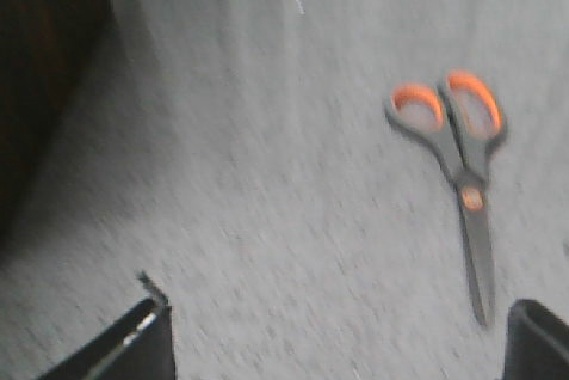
In which direction and by how much should the end effector translate sideways to align with the scissors (cm)? Answer: Right: 7.5 centimetres.
How deep is the scissors relative to the fingertips, in the gripper's pointing direction (cm)? Answer: 25.6 centimetres.
